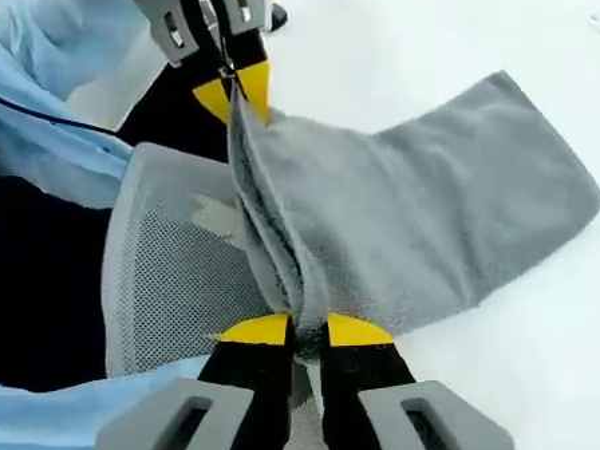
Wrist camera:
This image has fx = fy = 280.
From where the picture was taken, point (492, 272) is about 20 cm away.
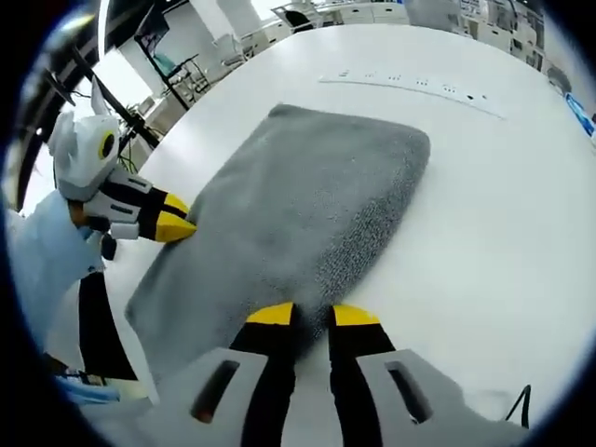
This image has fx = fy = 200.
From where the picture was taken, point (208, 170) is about 24 cm away.
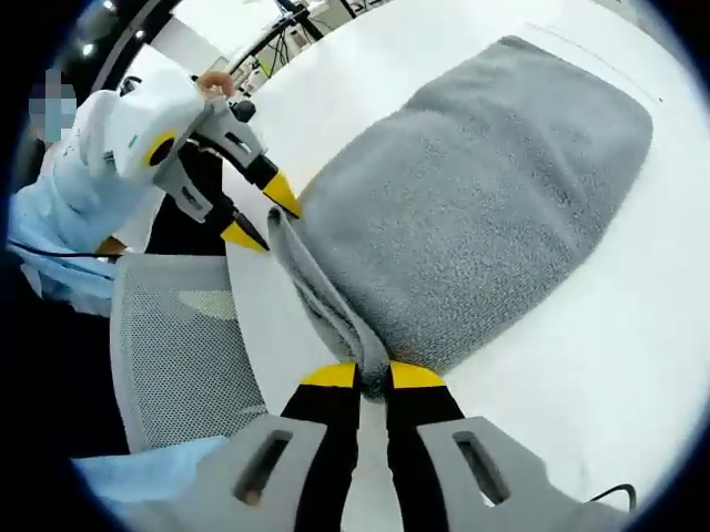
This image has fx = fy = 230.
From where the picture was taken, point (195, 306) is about 23 cm away.
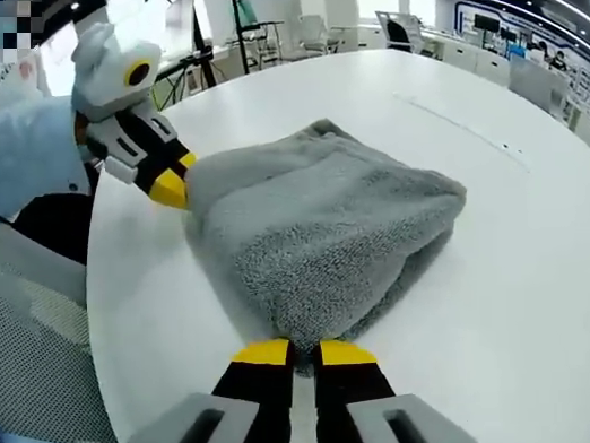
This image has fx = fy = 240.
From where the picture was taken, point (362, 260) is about 12 cm away.
